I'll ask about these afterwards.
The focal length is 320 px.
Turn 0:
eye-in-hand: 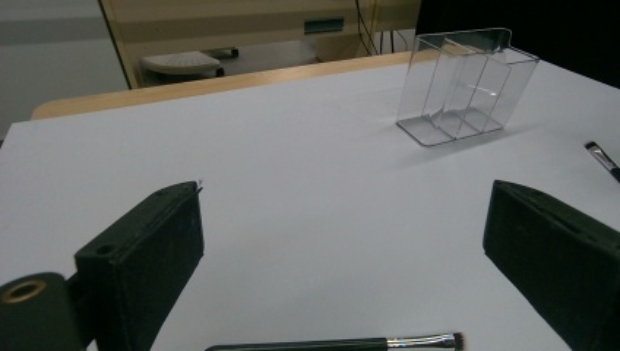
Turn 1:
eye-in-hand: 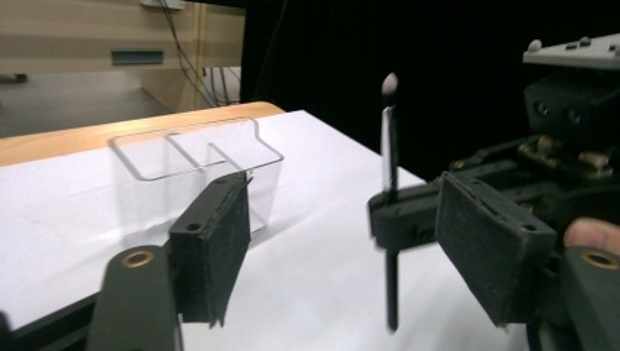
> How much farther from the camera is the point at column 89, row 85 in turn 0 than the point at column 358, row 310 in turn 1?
0.941 metres
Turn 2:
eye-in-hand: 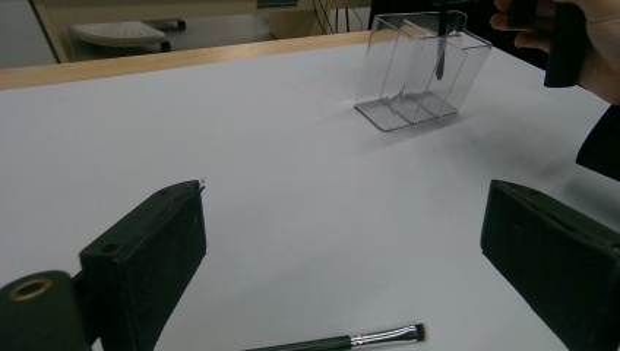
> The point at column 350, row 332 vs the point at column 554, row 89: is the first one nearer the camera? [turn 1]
no
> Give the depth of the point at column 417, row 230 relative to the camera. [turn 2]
0.245 metres
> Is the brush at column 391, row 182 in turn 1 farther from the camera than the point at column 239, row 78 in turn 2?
no
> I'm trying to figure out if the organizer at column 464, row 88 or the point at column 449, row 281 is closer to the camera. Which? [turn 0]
the point at column 449, row 281
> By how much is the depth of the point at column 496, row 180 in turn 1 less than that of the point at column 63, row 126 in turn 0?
0.163 metres
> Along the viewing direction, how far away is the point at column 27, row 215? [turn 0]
0.243 metres
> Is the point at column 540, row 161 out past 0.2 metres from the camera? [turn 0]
yes
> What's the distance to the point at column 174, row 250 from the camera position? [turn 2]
0.076 metres
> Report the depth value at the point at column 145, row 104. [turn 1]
1.758 metres
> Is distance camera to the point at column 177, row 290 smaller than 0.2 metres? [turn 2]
yes
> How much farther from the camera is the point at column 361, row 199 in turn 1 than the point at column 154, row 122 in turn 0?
0.063 metres
